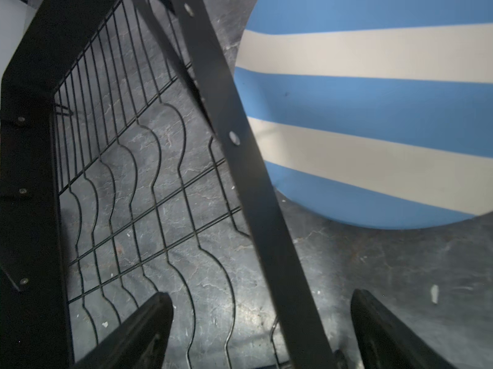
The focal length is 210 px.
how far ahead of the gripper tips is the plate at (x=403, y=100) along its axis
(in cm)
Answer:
~6.8 centimeters
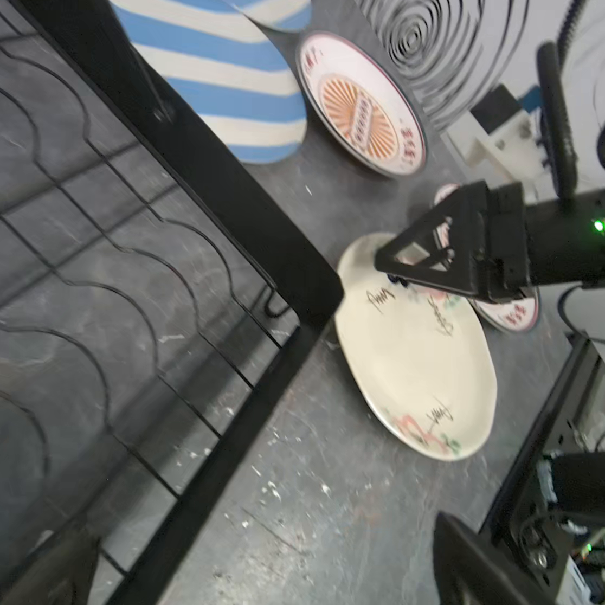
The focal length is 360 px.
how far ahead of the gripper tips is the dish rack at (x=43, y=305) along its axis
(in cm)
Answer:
~11.7 centimeters
